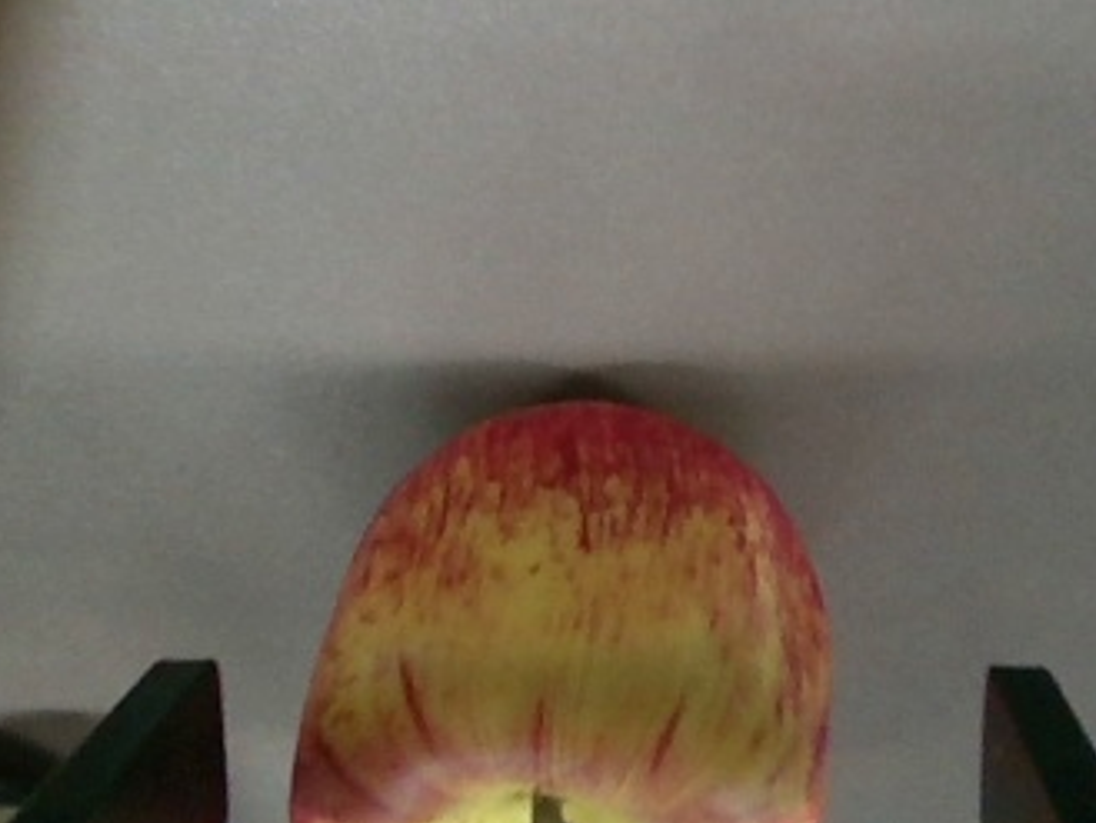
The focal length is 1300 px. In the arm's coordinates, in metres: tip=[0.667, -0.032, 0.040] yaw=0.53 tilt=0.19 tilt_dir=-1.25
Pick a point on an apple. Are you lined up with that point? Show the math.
Apple: pixel (557, 798)
Going straight down, the gripper lands at: (602, 735)
Error right in the picture ≈ -0.003 m
Error up in the picture ≈ 0.007 m (measured parallel to the ground, though from here the point appears below the landing spot)
Picture right, in the arm's axes = (cos(yaw), sin(yaw)) = (cos(0.53), sin(0.53)) = (0.863, 0.506)
Picture up, in the arm's axes = (-sin(yaw), cos(yaw)) = (-0.506, 0.863)
Move = error right × picture right + error up × picture up = -0.003 × (0.863, 0.506) + 0.007 × (-0.506, 0.863) = (-0.006, 0.005) m
Goal = tip + move = (0.667, -0.032) + (-0.006, 0.005) = (0.661, -0.027) m
Length of the move = √((-0.006)² + 0.005²) = 0.008 m
Lined up (within 0.02 m)? 0.008 < 0.02, so yes
